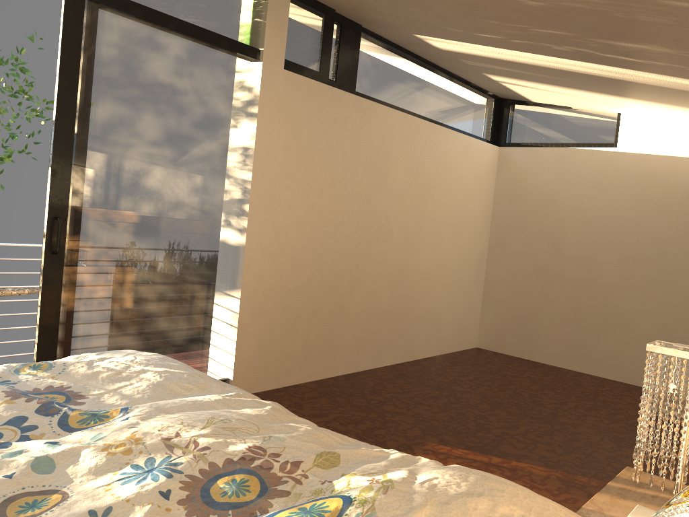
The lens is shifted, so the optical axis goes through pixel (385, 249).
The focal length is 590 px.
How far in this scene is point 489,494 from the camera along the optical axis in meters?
1.08

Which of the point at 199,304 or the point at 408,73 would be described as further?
the point at 408,73

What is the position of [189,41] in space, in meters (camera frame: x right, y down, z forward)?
(-1.02, -1.08, 3.09)

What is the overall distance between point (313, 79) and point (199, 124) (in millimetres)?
914

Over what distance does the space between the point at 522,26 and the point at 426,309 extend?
2.55 meters

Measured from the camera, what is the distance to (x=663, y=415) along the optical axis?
66.6 inches

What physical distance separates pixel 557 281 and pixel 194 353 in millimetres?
3358

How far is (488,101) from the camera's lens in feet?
18.7

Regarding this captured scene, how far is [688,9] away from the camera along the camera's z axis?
2456 mm

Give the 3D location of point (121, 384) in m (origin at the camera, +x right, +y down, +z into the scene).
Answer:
(-0.76, 0.39, 1.71)

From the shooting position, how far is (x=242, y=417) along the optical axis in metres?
1.43

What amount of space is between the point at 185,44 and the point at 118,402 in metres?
2.11

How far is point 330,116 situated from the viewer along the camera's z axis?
3.92m

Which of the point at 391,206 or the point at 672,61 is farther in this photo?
the point at 391,206

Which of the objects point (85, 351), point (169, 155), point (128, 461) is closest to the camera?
point (128, 461)

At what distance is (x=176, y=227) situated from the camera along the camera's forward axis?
10.3ft

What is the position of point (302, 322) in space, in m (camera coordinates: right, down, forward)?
(-0.55, 0.48, 3.92)

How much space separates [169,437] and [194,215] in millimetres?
2136

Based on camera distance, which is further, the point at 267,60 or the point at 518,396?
the point at 518,396

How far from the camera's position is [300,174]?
12.4 feet

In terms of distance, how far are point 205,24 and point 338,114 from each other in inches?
42.3

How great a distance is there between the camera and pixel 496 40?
3.70 meters

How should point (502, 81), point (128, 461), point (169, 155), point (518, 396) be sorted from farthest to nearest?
point (502, 81)
point (518, 396)
point (169, 155)
point (128, 461)
